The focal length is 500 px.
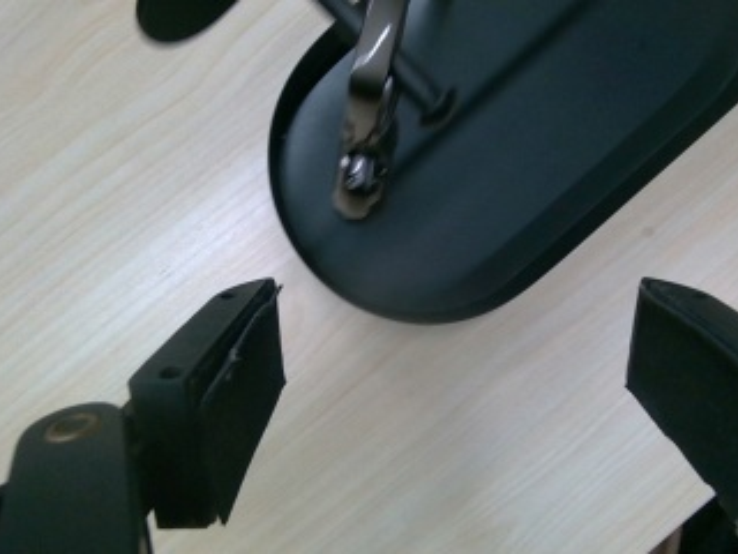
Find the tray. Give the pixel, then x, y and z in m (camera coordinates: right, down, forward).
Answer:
(563, 174), at (0.105, -0.055, 0.262)

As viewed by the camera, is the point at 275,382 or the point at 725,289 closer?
the point at 275,382

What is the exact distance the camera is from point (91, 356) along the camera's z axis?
0.26 metres

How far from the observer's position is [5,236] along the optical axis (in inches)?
10.12

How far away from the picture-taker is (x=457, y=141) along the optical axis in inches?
10.19

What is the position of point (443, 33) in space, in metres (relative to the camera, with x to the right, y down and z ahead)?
(0.039, -0.124, 0.253)

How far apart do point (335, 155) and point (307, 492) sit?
7.10 inches

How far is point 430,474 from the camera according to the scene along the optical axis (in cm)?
27.5

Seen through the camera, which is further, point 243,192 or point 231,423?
point 243,192

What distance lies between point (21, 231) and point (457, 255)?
218 mm

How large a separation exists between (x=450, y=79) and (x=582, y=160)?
0.271ft

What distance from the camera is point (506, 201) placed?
263 millimetres

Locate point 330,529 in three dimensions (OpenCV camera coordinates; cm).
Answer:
(-2.0, 13.9, 27.6)

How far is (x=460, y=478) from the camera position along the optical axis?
27.6 cm

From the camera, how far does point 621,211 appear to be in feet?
0.87

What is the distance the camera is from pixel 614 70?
0.26m

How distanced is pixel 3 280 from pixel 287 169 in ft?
0.49

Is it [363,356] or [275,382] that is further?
[363,356]
